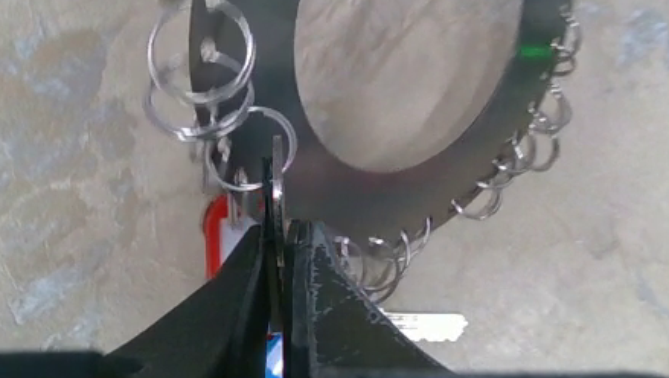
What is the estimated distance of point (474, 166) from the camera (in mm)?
224

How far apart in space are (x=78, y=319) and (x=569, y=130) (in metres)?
0.176

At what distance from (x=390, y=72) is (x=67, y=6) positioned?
4.36 inches

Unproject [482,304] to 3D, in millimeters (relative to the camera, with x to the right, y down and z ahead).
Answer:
(48, 37, 218)

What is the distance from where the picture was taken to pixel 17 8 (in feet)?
0.670

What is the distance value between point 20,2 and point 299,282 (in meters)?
0.156

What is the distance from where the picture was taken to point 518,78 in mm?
225

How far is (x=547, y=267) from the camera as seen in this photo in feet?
0.741

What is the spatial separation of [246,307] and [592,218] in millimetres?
171

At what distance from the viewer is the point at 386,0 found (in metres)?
0.233

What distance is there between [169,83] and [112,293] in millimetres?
68

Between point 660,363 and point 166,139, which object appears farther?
point 660,363

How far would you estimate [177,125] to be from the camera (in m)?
0.208

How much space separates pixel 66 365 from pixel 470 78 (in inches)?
8.44

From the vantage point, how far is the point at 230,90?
0.146 meters

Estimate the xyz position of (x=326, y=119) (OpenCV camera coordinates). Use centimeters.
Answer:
(-0.3, -2.4, 21.9)

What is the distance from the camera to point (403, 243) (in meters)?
0.213

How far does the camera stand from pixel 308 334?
0.087 metres

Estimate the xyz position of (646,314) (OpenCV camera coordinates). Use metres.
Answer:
(0.107, 0.043, 0.230)

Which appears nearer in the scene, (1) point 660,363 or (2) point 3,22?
(2) point 3,22
